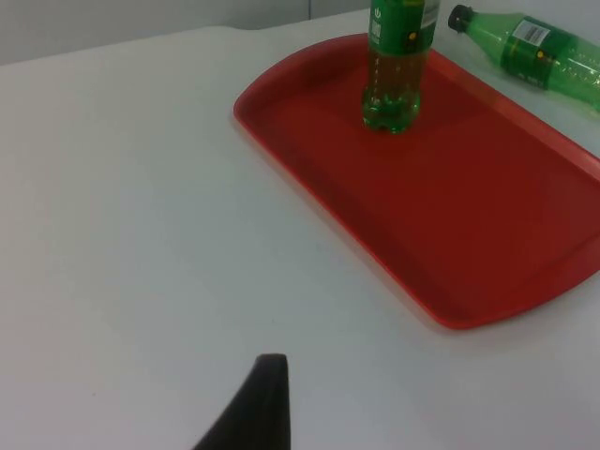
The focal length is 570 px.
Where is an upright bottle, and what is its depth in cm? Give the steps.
Location: (393, 66)
Endpoints: (368, 62), (424, 67)
Apparent span = √((424 - 368)² + (67 - 62)²) = 56 px
Physical span ≈ 5.3 cm
Distance from the camera = focal length × physical span / apparent span = 570 × 5.3 / 56 = 53.9 cm
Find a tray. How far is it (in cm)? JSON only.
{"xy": [487, 216], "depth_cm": 53.0}
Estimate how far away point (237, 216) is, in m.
0.528
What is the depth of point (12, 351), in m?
0.436
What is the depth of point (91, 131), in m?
0.605
